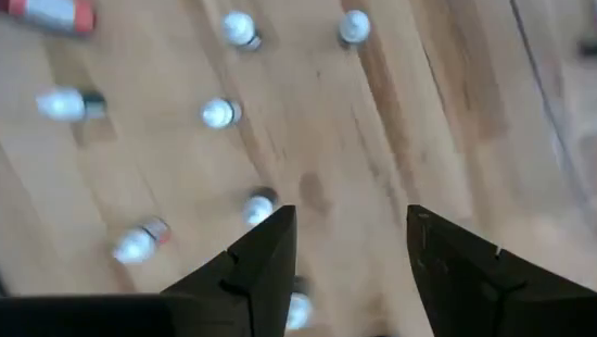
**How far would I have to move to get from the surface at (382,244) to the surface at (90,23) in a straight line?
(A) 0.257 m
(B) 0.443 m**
A

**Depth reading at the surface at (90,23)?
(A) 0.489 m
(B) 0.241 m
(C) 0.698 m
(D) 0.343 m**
B

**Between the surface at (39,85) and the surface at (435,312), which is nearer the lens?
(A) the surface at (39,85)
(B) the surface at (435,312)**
B

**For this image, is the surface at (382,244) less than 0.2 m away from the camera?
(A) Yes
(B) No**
B

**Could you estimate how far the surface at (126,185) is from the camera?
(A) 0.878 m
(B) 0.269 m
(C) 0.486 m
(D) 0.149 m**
B

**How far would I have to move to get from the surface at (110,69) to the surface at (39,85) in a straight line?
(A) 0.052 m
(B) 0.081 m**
A

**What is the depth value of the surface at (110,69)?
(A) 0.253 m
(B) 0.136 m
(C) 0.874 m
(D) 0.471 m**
A

